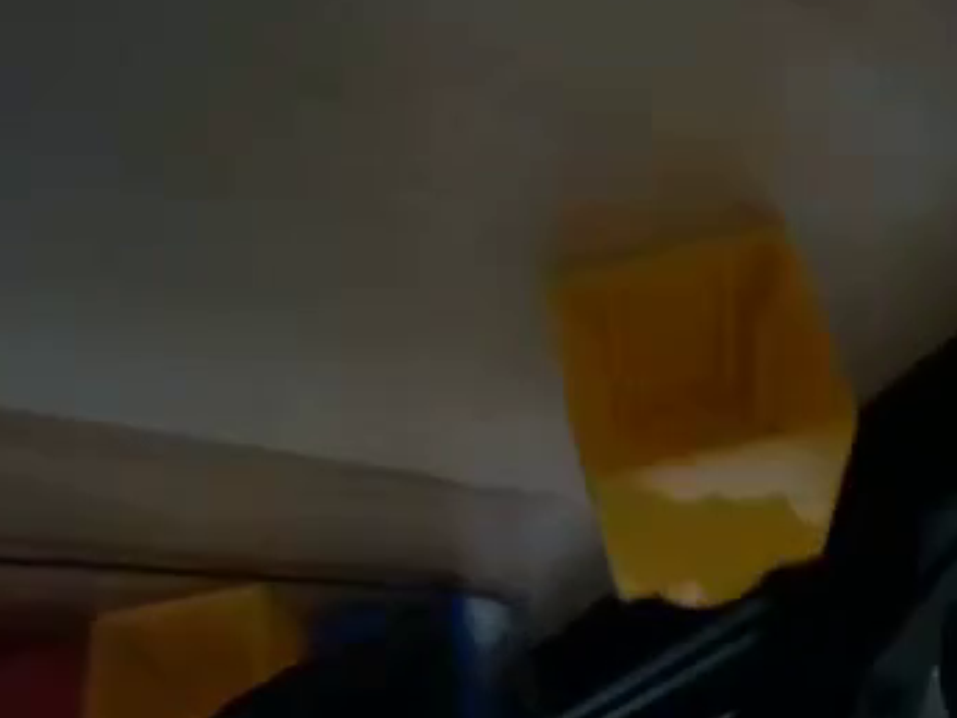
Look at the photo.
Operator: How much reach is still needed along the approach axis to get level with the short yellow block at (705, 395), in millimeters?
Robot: 7 mm
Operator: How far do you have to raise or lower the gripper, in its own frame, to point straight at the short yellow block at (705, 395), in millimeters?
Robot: up: 28 mm
